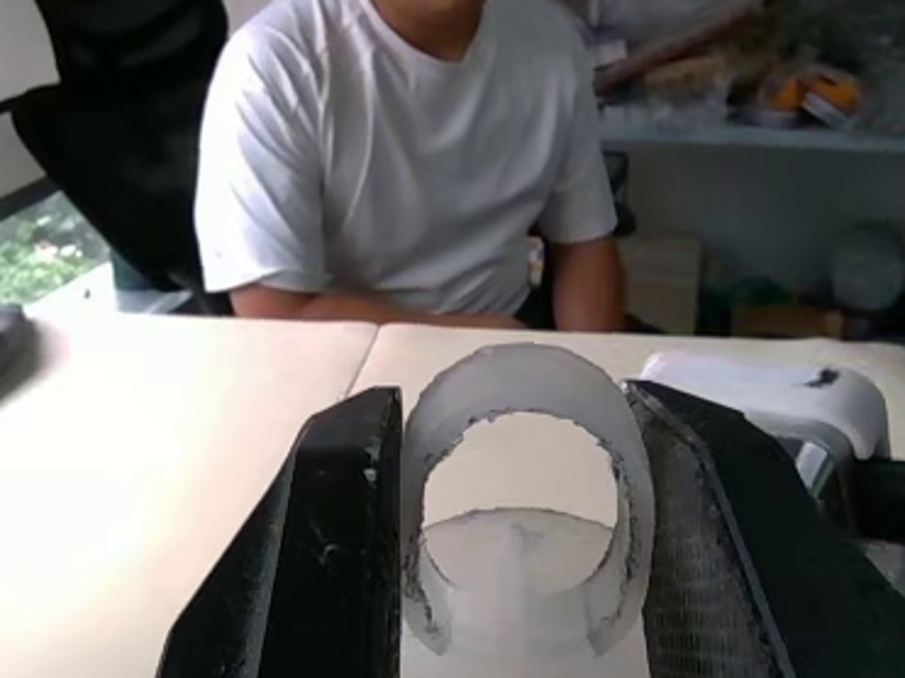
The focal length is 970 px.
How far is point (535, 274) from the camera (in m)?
1.103
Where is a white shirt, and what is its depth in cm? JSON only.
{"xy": [376, 167], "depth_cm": 93.9}
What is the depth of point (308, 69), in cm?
90.2
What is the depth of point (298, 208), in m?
0.934
